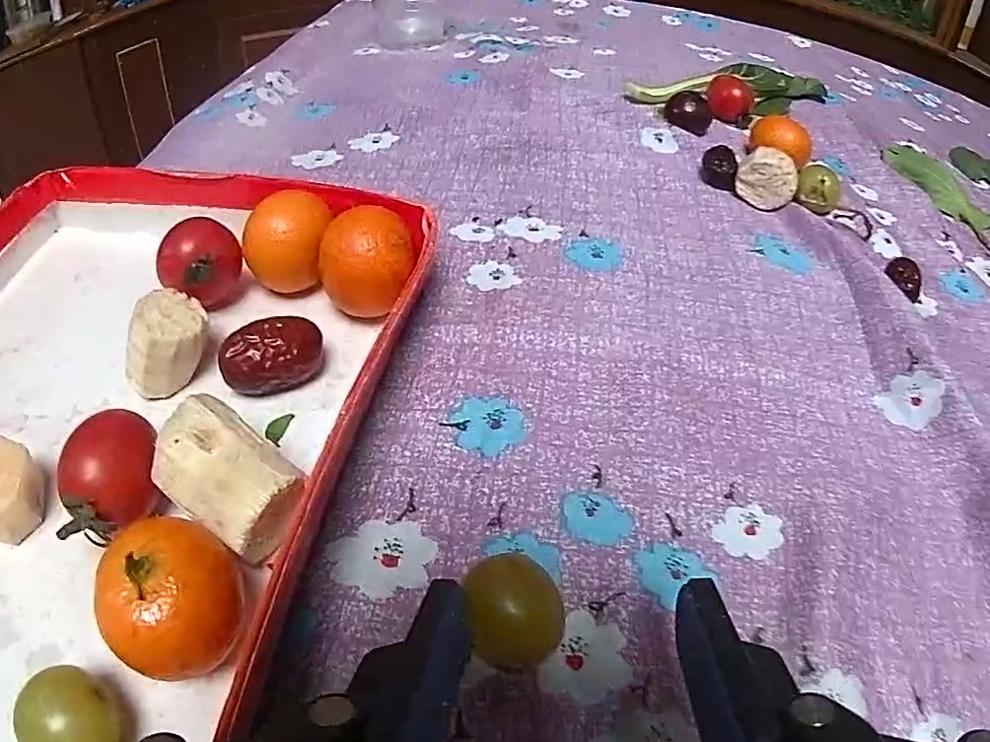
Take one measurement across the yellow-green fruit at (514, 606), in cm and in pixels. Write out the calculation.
Actual size ~ 2.6 cm
Edges: (505, 552), (526, 669)
Apparent size = sqrt((526 - 505)**2 + (669 - 552)**2) = 119 px
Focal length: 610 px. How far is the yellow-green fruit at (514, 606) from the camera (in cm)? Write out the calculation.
Distance from the camera = focal length * actual size / apparent size = 610 * 2.6 / 119 = 13.3 cm
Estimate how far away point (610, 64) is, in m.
0.396
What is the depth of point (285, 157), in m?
0.267
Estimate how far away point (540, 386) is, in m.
0.188
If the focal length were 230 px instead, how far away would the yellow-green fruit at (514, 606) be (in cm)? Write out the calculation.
Distance from the camera = focal length * actual size / apparent size = 230 * 2.6 / 119 = 5.0 cm
